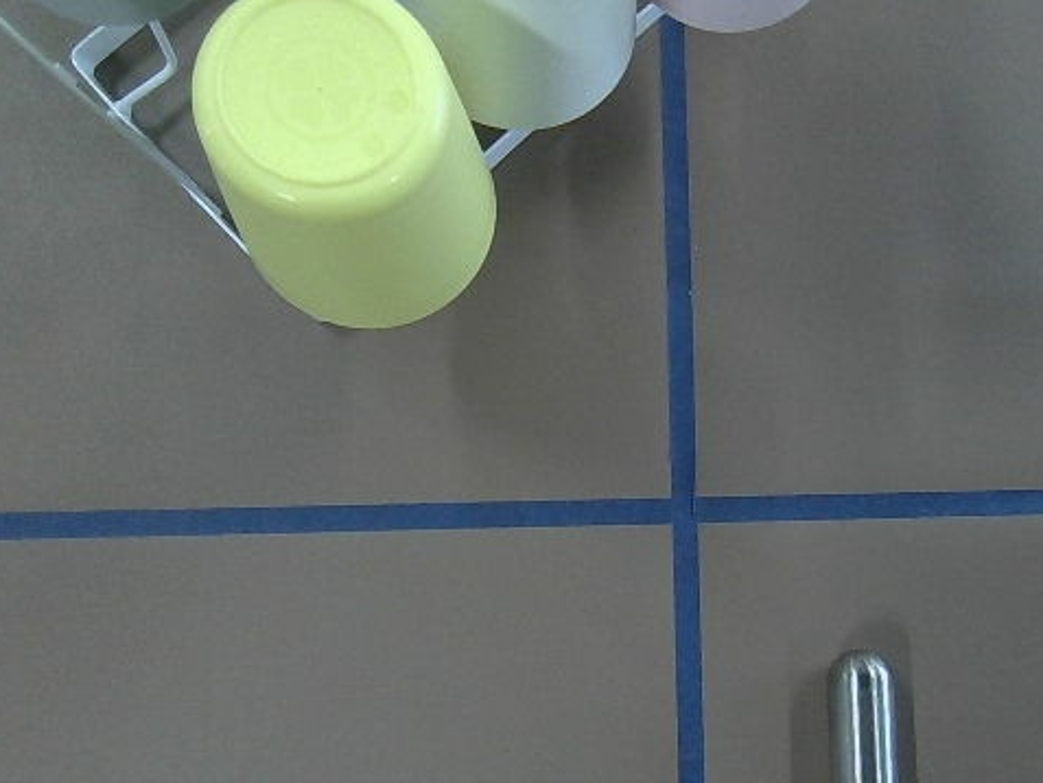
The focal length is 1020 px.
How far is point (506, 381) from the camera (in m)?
0.386
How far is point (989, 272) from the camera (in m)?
0.398
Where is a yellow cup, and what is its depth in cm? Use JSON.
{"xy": [344, 156], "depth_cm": 22.9}
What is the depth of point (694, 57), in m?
0.395
